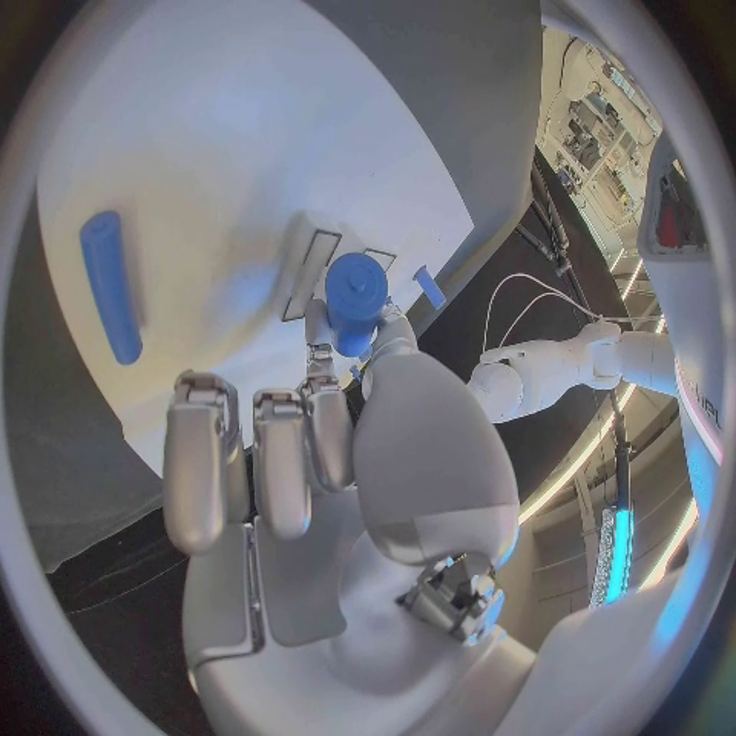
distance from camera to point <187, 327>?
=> About 8.5 centimetres.
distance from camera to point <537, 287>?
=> About 51.1 centimetres.
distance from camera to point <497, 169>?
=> About 16.9 centimetres.
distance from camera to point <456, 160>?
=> About 12.4 centimetres.
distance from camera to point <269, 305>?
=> About 12.2 centimetres.
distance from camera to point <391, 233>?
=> About 14.9 centimetres.
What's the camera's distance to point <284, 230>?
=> About 9.0 centimetres.
